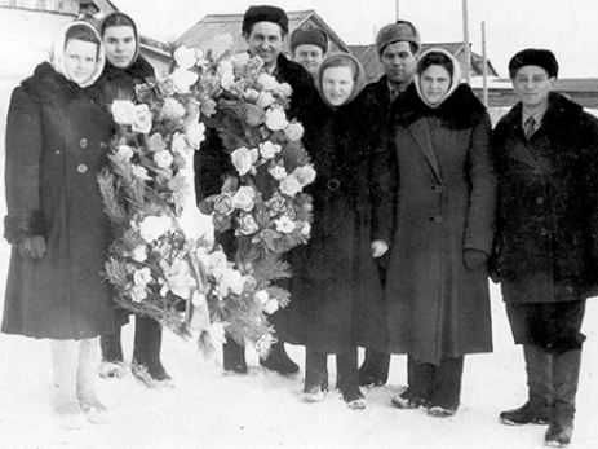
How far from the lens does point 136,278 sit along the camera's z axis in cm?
415

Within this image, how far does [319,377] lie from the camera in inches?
186

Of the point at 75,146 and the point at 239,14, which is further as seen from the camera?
the point at 239,14

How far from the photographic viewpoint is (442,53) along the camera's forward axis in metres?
4.32

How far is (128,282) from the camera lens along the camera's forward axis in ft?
13.8

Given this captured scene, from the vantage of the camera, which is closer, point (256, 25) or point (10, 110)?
point (10, 110)

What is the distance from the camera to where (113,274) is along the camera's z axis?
13.6 ft

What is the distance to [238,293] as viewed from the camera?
14.5 feet

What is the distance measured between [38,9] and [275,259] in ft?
9.69

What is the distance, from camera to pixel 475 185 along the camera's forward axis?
4.41 meters

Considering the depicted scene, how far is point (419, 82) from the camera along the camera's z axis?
444 cm

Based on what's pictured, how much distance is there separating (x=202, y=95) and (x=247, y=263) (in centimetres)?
97

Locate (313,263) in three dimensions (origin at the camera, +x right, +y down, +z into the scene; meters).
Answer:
(0.08, 0.22, 4.71)

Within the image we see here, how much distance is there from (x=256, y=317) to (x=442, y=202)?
1.21 meters

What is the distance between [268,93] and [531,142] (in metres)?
1.44

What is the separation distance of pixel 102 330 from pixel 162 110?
119cm

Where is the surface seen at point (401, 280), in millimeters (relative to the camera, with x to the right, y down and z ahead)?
(582, 317, 4622)

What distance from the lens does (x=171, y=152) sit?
4.33 meters

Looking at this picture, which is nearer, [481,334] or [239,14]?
[481,334]

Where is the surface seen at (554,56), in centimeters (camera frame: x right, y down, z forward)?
(134, -88, 425)

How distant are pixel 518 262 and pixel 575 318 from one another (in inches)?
16.3
